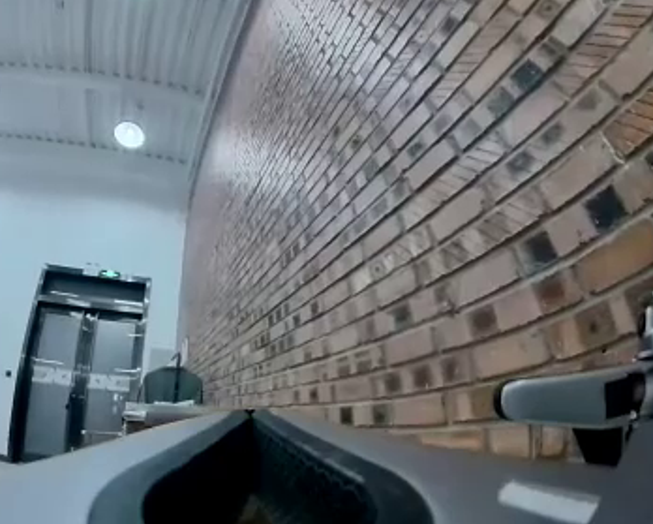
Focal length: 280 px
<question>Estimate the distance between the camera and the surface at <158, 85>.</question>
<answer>12.4 feet.</answer>
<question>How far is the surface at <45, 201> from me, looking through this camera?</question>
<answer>10.9 feet.</answer>
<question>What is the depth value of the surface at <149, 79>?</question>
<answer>11.8 feet.</answer>
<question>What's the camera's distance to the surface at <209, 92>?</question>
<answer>12.4 feet.</answer>
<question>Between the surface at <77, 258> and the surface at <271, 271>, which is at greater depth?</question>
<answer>The surface at <77, 258>.</answer>
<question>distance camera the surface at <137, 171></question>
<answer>15.4 feet.</answer>
